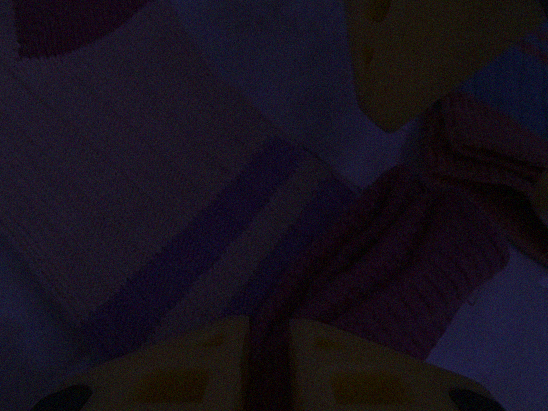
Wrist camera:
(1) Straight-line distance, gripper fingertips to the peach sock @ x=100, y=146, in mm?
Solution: 65
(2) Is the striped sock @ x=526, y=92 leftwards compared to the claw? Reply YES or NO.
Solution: NO
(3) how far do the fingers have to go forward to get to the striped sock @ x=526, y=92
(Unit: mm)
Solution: 130
